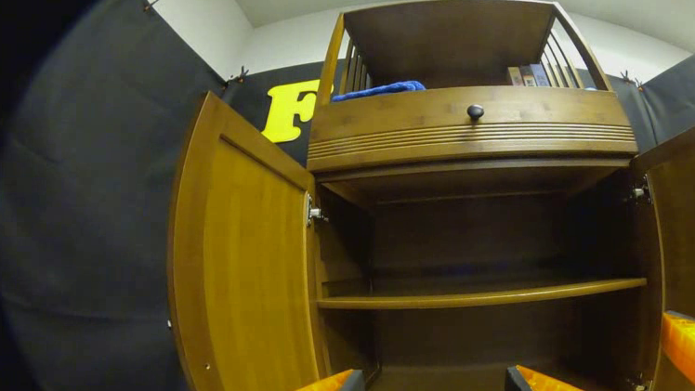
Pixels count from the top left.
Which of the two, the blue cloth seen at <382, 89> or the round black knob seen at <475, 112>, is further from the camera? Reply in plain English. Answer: I think the blue cloth.
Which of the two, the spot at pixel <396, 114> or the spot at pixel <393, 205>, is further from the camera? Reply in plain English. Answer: I think the spot at pixel <393, 205>.
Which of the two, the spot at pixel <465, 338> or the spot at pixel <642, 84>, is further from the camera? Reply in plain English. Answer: I think the spot at pixel <642, 84>.
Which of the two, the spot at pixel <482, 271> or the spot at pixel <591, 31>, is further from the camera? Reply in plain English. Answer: I think the spot at pixel <591, 31>.
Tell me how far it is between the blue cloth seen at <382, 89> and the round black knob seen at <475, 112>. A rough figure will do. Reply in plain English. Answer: My estimate is 21 centimeters.
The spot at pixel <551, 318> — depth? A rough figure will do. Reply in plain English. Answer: The camera is 61 centimeters from the spot at pixel <551, 318>.
